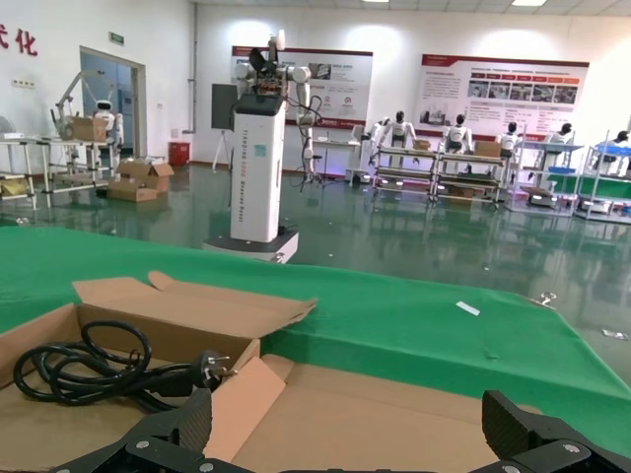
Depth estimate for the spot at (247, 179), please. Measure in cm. 252.6 cm.
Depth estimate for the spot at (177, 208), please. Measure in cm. 452.6 cm.
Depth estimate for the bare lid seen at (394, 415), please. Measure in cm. 40.2 cm.
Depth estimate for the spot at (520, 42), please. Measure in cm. 580.6 cm.
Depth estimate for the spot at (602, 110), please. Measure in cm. 574.2 cm.
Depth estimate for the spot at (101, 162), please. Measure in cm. 521.5 cm.
